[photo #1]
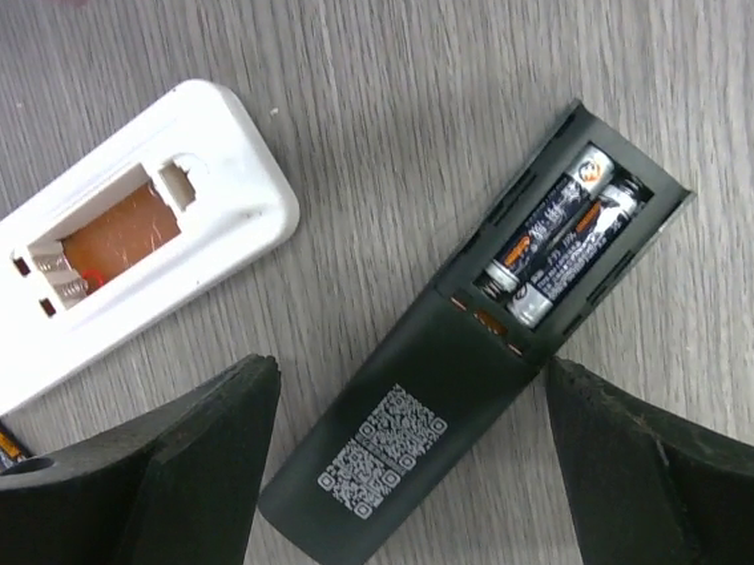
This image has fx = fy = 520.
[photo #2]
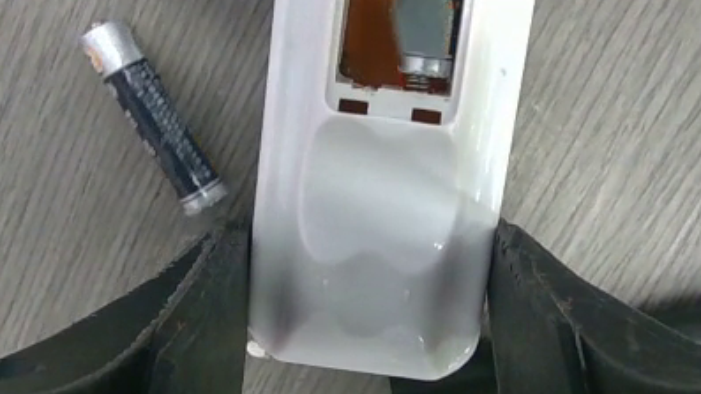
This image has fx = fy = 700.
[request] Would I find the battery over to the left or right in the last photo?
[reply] Left
